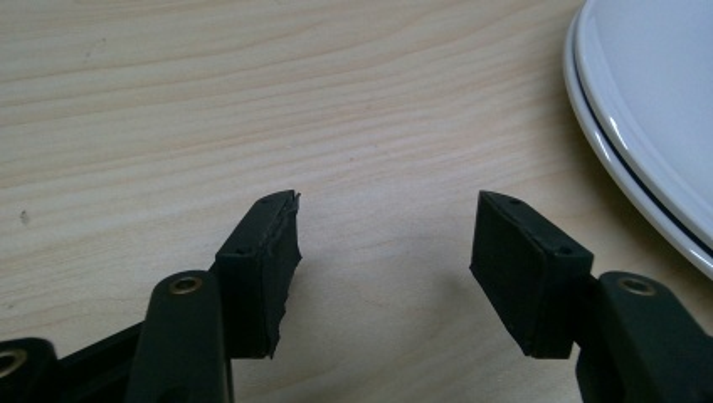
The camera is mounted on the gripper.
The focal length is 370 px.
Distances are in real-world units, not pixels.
Query: The point at [387, 277] to the point at [328, 37], how far?
Result: approx. 5 inches
Query: How much further away from here is the point at [328, 37] than the point at [387, 277]?
Result: approx. 2 inches
Query: Between the point at [501, 29] and the point at [239, 212], which is nearer the lens?
Result: the point at [239, 212]
Query: How far does the point at [63, 81] sit from the point at [496, 215]?
Result: approx. 7 inches
Query: At what distance from the camera does the point at [63, 81] appear?
Result: approx. 6 inches
Query: Estimate the distance between the camera and the point at [471, 212].
Result: approx. 5 inches
Query: Straight-line distance, the point at [239, 212] to the point at [501, 29]?
Result: approx. 6 inches
Query: So is the point at [496, 215] further from the camera than 7 inches, would you say? Answer yes or no.
Result: no
